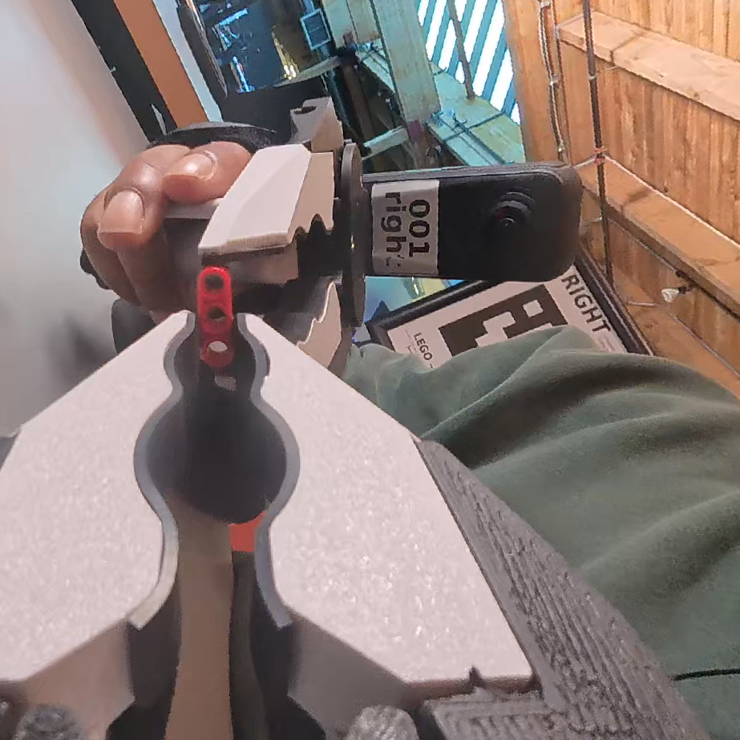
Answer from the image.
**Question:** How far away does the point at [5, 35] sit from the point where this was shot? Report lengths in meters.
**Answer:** About 0.331 m

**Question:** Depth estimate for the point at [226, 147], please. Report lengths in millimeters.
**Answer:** About 208 mm

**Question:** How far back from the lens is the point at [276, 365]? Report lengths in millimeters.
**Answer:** About 113 mm

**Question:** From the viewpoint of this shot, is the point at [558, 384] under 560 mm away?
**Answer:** Yes

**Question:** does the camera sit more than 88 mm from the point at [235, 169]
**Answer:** Yes

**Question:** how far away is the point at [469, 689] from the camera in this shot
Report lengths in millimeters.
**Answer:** About 68 mm

